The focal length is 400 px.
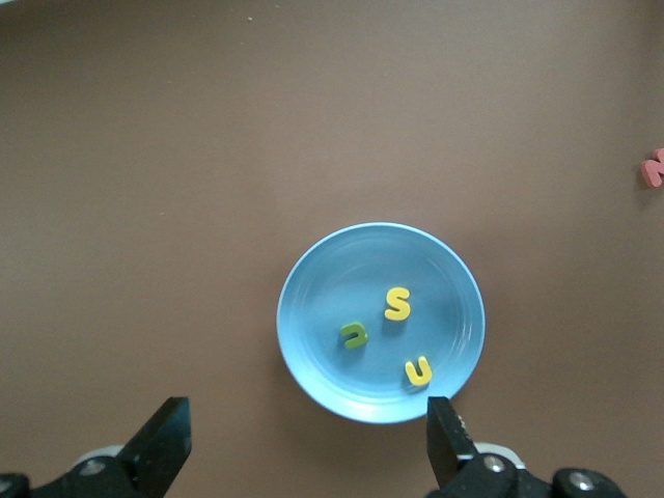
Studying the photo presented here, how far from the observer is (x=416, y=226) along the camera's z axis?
0.391 metres

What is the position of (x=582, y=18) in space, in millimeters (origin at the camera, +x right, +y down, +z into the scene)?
(221, -210, 356)

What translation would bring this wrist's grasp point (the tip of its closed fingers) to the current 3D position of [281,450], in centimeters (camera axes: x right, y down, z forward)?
(-4.8, 15.1, 26.8)

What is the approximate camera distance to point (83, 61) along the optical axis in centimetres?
40.1

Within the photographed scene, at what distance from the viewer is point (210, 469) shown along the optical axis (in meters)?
0.443

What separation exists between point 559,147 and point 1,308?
60.5 cm

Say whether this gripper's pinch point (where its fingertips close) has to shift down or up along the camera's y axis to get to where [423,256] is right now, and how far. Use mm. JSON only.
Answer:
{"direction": "up", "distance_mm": 59}

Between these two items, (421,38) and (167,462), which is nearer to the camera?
(167,462)

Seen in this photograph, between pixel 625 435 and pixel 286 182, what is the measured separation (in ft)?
1.379

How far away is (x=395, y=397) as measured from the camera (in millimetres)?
400

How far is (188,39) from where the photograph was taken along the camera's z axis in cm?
38.9

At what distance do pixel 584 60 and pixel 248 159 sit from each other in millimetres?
324

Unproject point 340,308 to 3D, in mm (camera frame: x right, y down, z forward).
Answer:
(6, 55, 401)

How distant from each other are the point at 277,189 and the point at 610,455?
42.8 cm

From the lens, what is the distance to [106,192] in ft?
1.362

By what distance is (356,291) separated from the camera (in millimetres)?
397

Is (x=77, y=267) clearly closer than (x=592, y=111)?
No

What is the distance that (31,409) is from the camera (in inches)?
17.87

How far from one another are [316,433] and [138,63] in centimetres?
42.0

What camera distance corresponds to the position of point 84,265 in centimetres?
42.7

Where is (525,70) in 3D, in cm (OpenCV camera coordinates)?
(17.4, -16.8, 36.5)

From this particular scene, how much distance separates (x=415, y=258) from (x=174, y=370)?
28.2 cm

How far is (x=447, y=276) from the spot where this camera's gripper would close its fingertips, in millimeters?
248

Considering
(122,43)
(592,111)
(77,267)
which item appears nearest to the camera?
(592,111)

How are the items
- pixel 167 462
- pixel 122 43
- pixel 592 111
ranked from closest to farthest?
1. pixel 167 462
2. pixel 592 111
3. pixel 122 43

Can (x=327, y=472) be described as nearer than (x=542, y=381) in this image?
No

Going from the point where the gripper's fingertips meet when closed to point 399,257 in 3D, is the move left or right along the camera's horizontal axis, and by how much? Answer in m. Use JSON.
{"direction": "right", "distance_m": 0.072}
